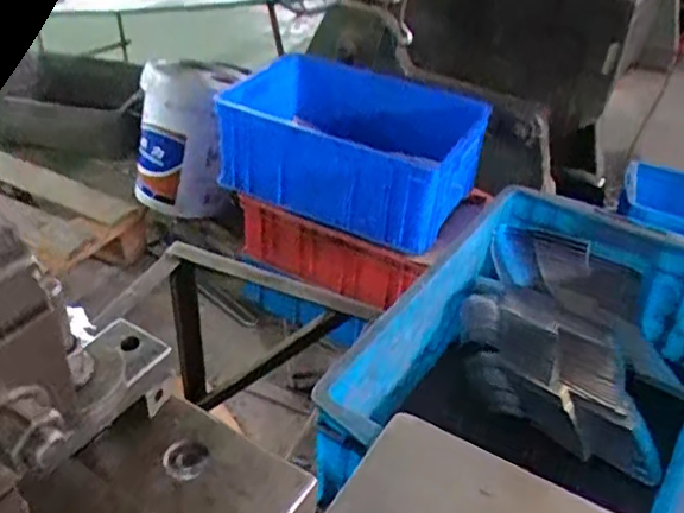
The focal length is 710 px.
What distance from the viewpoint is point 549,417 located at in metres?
0.759

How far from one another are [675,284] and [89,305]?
1167 mm

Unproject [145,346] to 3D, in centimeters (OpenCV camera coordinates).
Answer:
(-13.6, 6.2, 49.5)

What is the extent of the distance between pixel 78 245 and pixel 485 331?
3.811 feet

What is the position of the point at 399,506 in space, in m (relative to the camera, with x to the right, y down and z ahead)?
(0.043, 0.188, 0.537)

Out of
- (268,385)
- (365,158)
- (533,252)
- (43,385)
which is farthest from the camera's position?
(268,385)

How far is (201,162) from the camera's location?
1.857 m

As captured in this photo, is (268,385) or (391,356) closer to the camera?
(391,356)

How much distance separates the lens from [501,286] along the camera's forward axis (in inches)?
33.73

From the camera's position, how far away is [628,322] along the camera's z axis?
884 millimetres

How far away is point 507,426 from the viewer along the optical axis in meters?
0.782

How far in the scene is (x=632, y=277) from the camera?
0.846 metres

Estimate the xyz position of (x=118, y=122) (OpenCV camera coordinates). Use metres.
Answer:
(-0.680, -0.406, 2.172)

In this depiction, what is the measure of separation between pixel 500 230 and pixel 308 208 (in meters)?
0.699

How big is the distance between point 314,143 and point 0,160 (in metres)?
1.007

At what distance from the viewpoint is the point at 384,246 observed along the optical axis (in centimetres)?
144.4

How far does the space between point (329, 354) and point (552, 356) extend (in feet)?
2.907

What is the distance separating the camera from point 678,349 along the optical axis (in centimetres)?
87.0

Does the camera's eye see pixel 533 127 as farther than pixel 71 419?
Yes

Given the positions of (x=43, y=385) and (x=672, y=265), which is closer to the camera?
(x=43, y=385)

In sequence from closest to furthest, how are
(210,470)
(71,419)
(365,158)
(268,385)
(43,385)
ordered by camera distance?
(43,385) < (71,419) < (210,470) < (365,158) < (268,385)

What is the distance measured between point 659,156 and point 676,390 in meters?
1.438

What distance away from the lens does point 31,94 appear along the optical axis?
88.18 inches
